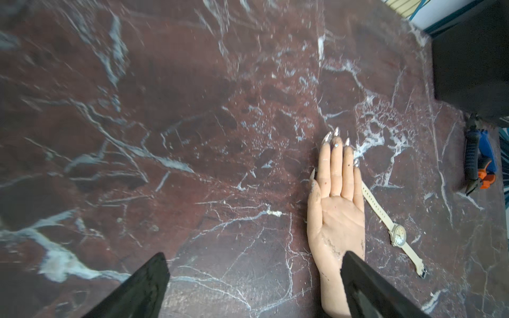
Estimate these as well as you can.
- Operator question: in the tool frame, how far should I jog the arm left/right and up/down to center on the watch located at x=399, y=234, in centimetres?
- The gripper should go 24.1 centimetres right and 15.0 centimetres down.
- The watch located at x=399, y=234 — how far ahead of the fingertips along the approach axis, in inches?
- About 5.7 inches along the axis.
